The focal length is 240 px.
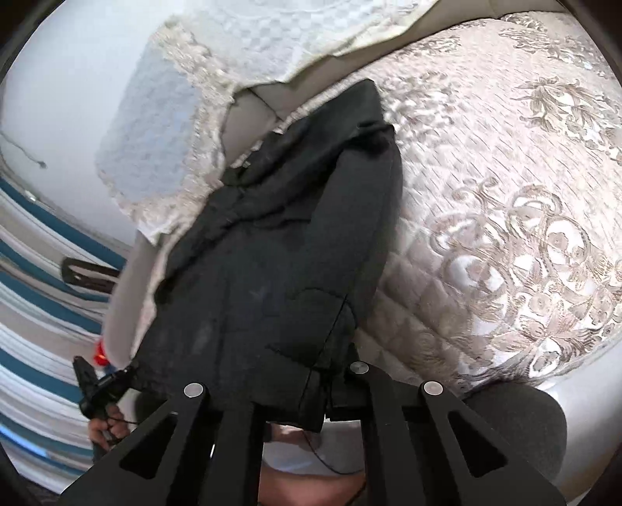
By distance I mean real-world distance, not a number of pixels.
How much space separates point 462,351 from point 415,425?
7.3cm

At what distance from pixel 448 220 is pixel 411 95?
219mm

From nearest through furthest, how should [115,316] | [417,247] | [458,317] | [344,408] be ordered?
[344,408] → [458,317] → [417,247] → [115,316]

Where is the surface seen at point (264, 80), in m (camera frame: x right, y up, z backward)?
(-0.104, 0.402, -0.416)

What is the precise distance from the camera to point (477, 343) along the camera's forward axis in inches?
4.15

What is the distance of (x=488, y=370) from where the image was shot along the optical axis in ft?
0.315

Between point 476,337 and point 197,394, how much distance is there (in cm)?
13.7

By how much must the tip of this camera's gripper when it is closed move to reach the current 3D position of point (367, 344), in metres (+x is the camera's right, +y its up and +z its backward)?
(0.038, -0.020, -0.026)

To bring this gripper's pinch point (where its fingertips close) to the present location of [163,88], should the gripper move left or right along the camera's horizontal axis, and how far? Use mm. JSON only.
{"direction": "left", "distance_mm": 375}

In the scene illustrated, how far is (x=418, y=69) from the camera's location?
0.860 ft

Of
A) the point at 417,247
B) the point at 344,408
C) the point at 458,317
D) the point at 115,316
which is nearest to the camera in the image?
the point at 344,408

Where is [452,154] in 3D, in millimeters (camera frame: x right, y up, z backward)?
(120, 90, -163)

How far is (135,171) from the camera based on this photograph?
570mm

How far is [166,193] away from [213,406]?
0.767m

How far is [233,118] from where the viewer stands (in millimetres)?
498

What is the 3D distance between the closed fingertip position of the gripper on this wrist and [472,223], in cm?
12.2

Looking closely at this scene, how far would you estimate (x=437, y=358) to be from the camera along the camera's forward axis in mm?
119

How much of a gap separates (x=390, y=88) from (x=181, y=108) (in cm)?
50.4

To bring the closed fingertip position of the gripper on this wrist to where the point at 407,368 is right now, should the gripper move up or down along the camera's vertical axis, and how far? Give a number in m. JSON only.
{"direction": "down", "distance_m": 0.029}

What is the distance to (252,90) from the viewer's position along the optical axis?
459mm

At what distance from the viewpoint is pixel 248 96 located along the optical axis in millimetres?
470

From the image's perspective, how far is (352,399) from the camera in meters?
0.069

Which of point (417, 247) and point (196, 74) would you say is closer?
point (417, 247)

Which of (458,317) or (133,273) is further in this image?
(133,273)

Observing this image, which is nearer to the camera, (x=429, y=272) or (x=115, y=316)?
(x=429, y=272)

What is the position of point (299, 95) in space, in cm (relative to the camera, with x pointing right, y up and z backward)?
(-2.7, 37.9, -45.3)

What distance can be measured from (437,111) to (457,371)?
0.821ft
